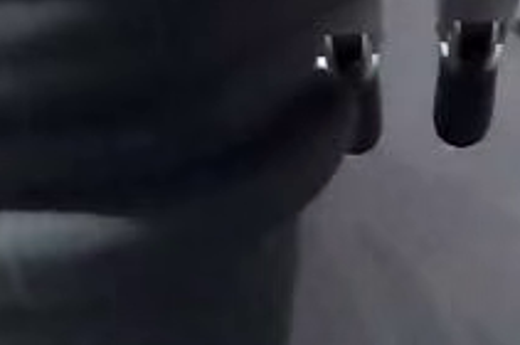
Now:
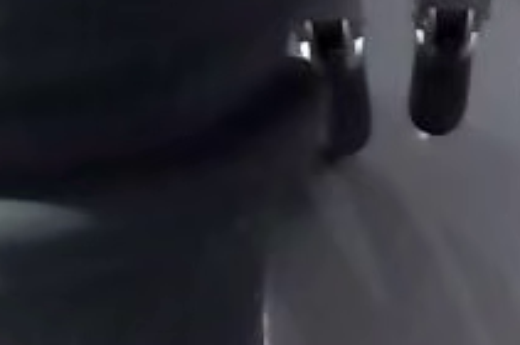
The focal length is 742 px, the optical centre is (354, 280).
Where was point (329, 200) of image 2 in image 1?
hidden
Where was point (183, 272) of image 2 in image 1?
on the gripper
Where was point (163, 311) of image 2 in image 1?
on the gripper
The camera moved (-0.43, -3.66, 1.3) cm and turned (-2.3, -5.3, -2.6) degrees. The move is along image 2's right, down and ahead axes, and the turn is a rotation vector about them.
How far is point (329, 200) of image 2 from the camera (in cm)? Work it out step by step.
In image 1: hidden, so can't triangulate
Estimated depth ≈ 20.7 cm
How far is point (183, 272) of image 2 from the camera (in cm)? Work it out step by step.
In image 1: it moves with the camera, so can't triangulate
Estimated depth ≈ 6.3 cm
